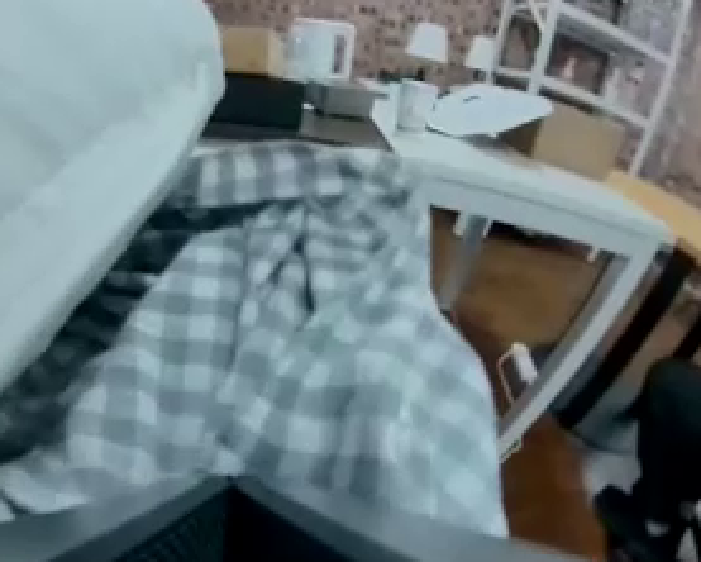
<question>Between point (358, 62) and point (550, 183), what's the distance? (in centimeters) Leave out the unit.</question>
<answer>224</answer>
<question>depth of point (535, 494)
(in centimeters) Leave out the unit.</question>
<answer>106</answer>
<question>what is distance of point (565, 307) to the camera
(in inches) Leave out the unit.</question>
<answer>81</answer>
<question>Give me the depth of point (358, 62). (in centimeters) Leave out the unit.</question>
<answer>250</answer>
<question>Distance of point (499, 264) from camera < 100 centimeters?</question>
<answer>No.</answer>
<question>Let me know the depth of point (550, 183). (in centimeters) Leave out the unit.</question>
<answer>71</answer>
